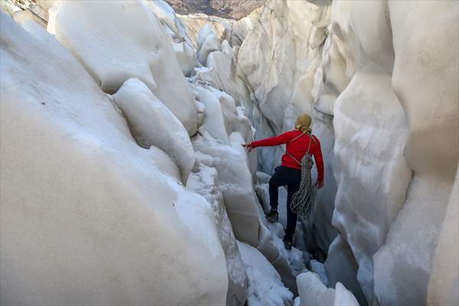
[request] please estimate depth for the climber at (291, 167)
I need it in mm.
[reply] About 4977 mm.
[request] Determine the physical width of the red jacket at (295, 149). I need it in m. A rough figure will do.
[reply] Around 0.46 m across.
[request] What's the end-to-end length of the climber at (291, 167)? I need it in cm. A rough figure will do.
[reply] I make the climber at (291, 167) about 171 cm.
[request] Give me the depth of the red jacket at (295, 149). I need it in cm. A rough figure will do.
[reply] Looks like 488 cm.
